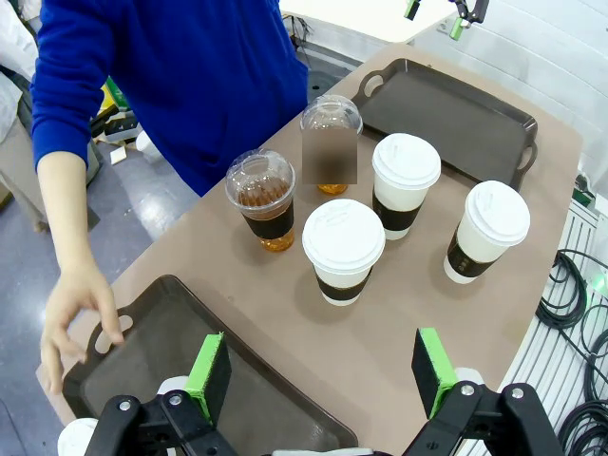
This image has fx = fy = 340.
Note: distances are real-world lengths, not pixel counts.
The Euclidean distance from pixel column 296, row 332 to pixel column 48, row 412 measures 158.7 centimeters.
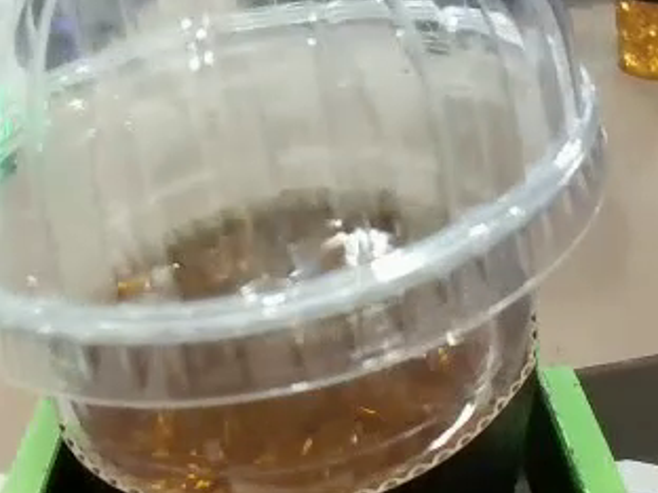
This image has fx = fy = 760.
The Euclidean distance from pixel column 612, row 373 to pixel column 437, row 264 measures 16.0 centimeters.
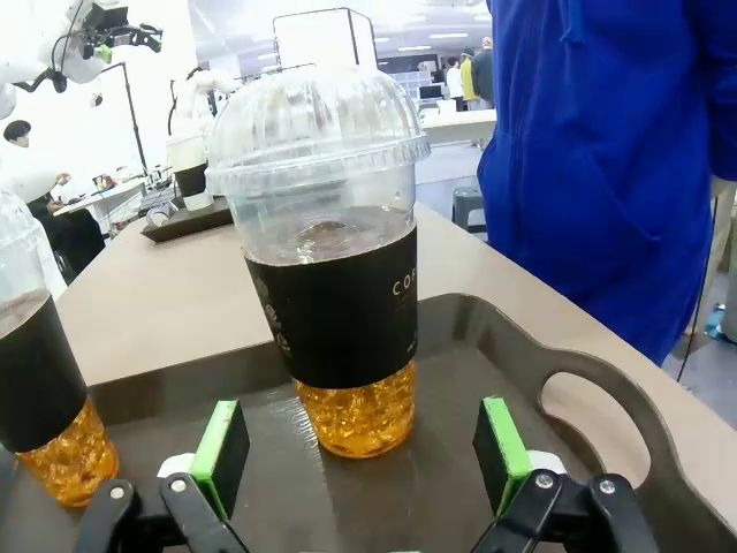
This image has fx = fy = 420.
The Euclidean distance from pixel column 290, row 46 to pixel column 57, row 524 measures 522.4 centimeters.
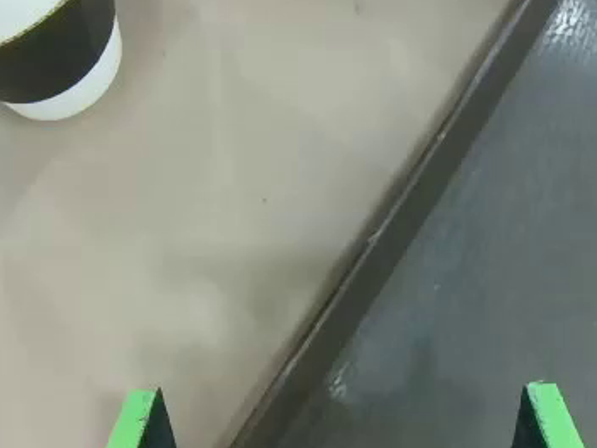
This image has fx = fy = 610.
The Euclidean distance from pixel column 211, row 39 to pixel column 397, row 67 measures 8.3 centimeters.
